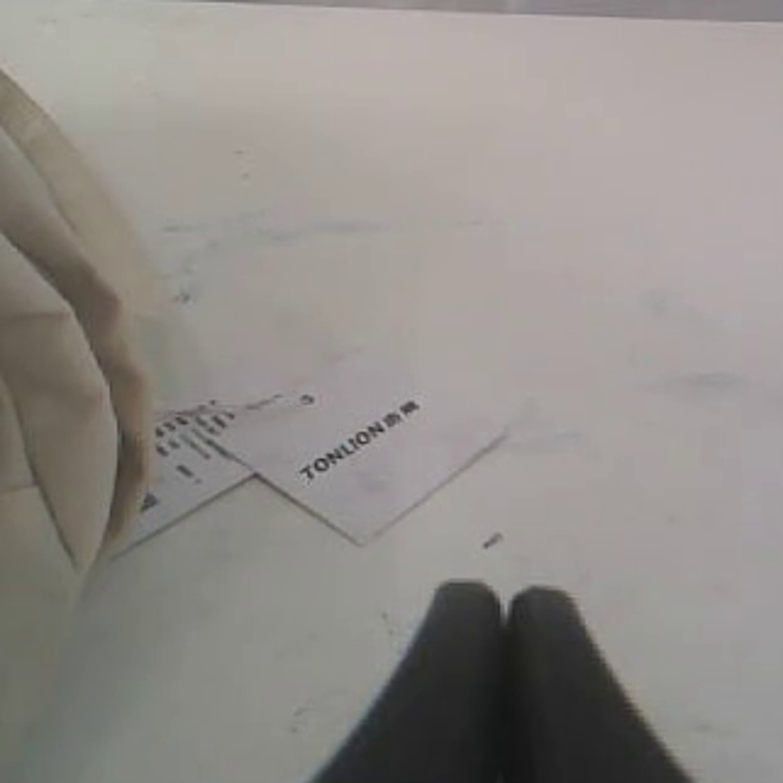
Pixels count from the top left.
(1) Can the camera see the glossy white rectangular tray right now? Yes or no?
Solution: no
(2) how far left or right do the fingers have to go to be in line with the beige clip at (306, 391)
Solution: no beige clip in this image
